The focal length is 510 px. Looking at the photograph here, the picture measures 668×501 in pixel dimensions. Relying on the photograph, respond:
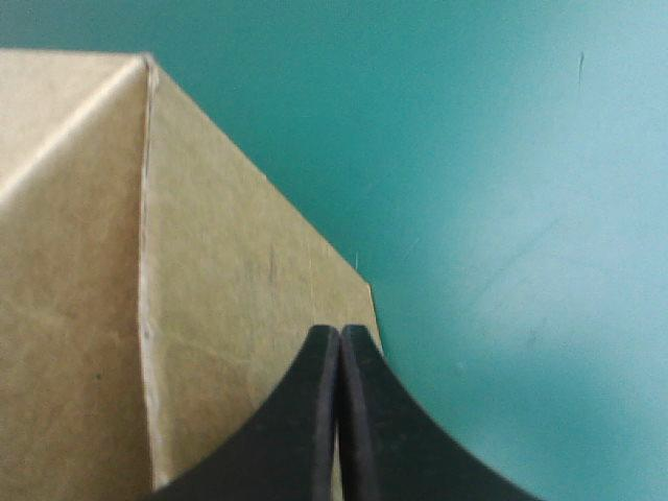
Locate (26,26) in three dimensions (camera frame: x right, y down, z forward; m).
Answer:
(-0.266, -0.174, 0.452)

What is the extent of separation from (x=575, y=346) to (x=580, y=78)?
13.3 centimetres

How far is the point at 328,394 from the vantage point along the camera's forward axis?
0.290ft

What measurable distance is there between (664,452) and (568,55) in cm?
18.9

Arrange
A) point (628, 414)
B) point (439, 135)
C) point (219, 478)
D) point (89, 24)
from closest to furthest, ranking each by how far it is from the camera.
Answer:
point (219, 478)
point (628, 414)
point (439, 135)
point (89, 24)

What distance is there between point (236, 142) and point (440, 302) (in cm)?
16.7

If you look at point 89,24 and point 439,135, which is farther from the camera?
point 89,24

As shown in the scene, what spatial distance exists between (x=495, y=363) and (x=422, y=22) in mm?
196

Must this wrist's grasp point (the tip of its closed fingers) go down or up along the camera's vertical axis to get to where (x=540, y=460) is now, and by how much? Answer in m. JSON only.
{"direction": "down", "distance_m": 0.071}

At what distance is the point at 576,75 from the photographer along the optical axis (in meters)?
0.264

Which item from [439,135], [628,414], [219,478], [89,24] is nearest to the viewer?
[219,478]

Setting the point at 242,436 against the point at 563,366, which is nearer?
the point at 242,436

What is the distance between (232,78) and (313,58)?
6.0 cm

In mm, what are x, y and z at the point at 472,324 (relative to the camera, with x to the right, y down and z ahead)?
(68, 48, 254)

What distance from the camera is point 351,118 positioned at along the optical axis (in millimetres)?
308

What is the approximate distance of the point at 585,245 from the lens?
9.58 inches

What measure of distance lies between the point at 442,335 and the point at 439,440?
0.189m

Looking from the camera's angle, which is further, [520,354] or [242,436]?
[520,354]

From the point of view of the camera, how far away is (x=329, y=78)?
1.053 feet

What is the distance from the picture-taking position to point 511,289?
25.1 cm

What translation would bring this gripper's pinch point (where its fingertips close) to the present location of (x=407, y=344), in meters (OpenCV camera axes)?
(0.037, 0.028, 0.141)

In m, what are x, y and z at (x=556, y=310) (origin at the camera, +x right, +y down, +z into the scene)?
(0.104, 0.039, 0.241)

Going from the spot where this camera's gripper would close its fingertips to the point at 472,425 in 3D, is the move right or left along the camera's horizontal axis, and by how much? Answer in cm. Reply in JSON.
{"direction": "right", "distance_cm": 6.4}

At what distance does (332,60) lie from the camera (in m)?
0.323

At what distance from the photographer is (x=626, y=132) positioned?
24.9cm

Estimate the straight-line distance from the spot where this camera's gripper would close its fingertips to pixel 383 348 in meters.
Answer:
0.151

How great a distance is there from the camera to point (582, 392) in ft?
0.752
